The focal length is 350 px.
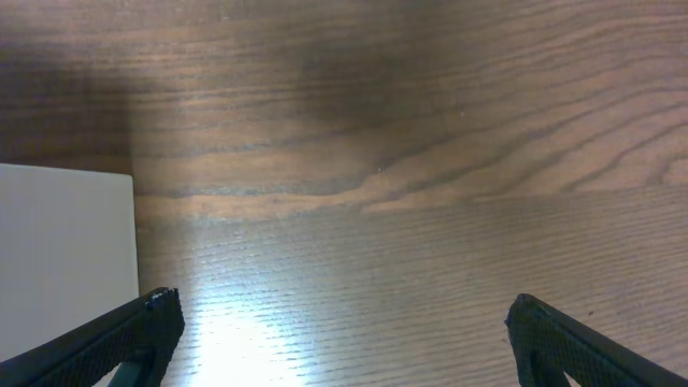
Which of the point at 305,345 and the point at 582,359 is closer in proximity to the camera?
the point at 582,359

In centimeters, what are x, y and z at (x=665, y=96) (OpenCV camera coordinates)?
(23.5, -6.9, 25.0)

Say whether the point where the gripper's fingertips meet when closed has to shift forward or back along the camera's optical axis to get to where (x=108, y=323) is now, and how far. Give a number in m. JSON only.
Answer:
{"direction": "back", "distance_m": 0.025}

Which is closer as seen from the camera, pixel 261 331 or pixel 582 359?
pixel 582 359

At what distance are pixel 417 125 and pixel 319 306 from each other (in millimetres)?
136

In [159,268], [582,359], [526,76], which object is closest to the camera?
[582,359]

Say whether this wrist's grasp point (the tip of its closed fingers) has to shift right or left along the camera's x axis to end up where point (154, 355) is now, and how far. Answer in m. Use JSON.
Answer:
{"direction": "left", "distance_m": 0.046}

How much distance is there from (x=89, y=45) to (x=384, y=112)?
191mm

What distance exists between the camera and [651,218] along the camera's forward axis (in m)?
0.25

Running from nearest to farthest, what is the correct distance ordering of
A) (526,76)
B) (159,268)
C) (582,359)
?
(582,359) < (159,268) < (526,76)

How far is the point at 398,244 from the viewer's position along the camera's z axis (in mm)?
232

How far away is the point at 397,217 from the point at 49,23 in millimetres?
250

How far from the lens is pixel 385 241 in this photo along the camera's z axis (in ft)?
0.76

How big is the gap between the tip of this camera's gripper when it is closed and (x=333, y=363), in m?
0.15

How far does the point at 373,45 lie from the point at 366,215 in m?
0.11

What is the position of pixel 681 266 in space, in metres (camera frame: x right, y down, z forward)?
(0.245, 0.053, 0.249)

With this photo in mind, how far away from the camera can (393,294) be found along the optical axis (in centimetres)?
23.1

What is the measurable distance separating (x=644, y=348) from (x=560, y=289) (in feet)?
0.25

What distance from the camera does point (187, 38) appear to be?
0.728 feet

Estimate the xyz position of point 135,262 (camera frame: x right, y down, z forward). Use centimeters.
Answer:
(-12.8, 4.4, 21.7)

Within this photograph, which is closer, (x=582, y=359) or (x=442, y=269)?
(x=582, y=359)

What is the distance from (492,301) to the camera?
0.778ft

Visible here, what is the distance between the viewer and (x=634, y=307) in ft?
0.81

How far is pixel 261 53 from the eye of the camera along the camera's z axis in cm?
22.6

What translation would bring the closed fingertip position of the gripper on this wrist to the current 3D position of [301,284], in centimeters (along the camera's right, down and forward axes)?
(-2.5, 2.5, 13.1)

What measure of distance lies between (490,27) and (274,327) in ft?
0.82

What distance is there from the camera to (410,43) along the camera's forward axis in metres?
0.23
